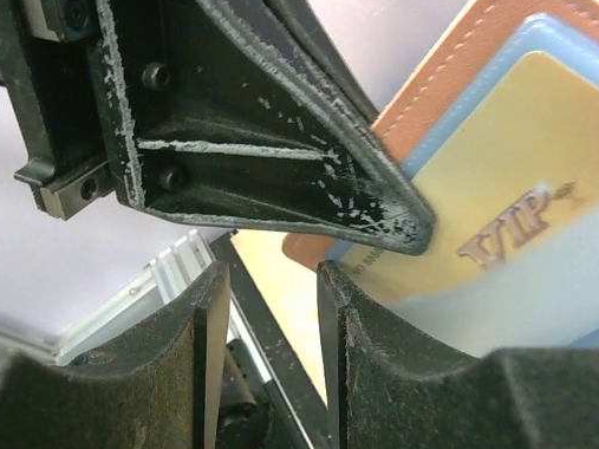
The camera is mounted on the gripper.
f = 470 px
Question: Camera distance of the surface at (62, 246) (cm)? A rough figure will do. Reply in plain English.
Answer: Measured from the camera, the surface at (62, 246) is 59 centimetres away.

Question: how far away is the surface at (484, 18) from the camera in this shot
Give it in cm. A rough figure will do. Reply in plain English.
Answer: Relative to the camera, the surface at (484, 18) sits at a depth of 9 centimetres.

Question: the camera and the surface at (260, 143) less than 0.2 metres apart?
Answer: yes

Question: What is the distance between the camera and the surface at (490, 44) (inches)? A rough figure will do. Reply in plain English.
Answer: From the viewpoint of this photo, the surface at (490, 44) is 4 inches away.

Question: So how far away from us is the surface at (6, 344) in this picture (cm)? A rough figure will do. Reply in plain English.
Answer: The estimated depth of the surface at (6, 344) from the camera is 63 centimetres.

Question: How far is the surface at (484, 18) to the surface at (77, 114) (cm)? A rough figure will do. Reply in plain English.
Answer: As the crow flies, the surface at (484, 18) to the surface at (77, 114) is 10 centimetres.

